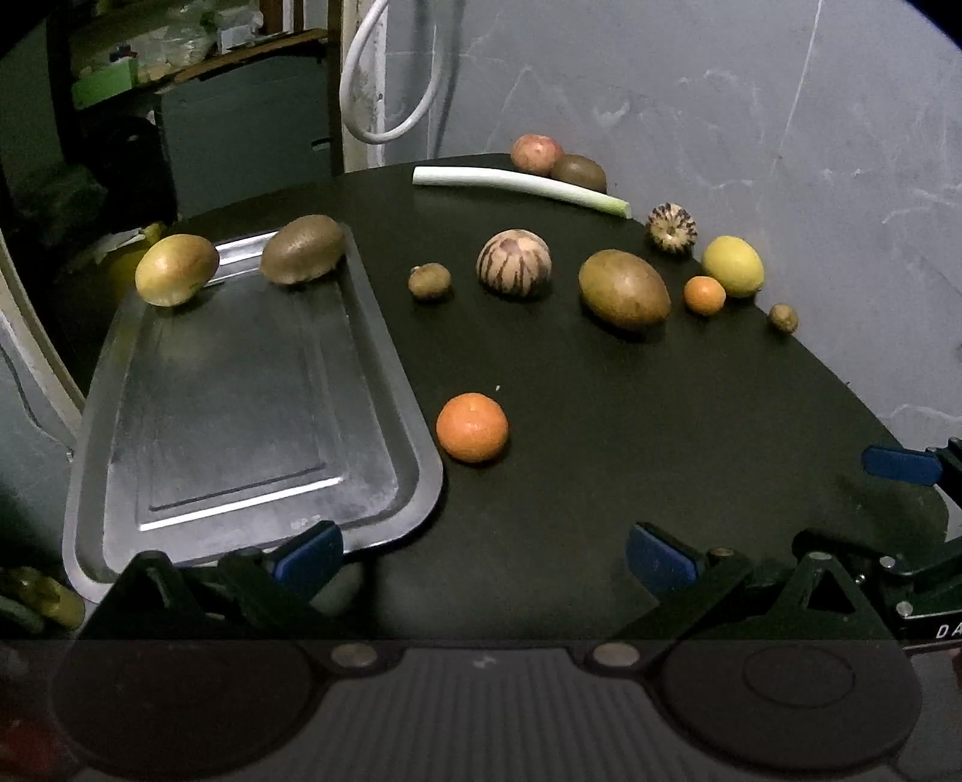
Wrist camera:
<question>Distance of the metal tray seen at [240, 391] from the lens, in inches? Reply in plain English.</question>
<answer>From the viewpoint of this photo, the metal tray seen at [240, 391] is 9.5 inches away.</answer>
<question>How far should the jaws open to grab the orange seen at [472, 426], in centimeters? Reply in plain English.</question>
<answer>From the image, the width of the orange seen at [472, 426] is estimated at 3.5 centimeters.</answer>
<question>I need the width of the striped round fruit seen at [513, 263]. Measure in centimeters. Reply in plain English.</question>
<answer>The true width of the striped round fruit seen at [513, 263] is 5.2 centimeters.</answer>
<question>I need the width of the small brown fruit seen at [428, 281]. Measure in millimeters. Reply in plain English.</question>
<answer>The estimated width of the small brown fruit seen at [428, 281] is 31 millimeters.</answer>
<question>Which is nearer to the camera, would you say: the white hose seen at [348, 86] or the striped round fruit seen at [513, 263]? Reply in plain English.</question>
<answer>Out of the white hose seen at [348, 86] and the striped round fruit seen at [513, 263], closest to the camera is the striped round fruit.</answer>
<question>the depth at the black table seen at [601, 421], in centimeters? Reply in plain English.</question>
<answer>In camera coordinates, the black table seen at [601, 421] has a depth of 25.6 centimeters.</answer>
